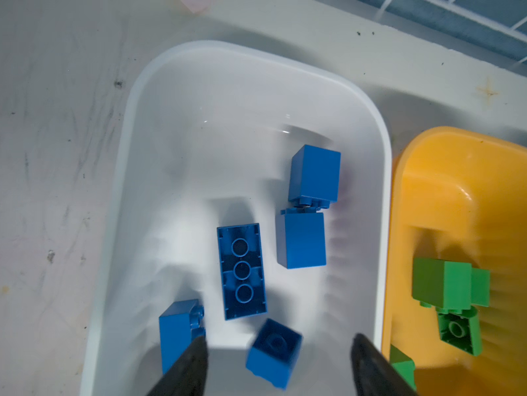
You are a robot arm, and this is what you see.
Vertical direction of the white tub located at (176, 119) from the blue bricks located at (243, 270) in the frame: up
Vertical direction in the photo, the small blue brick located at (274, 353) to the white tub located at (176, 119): up.
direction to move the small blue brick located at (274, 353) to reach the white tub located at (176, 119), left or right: left
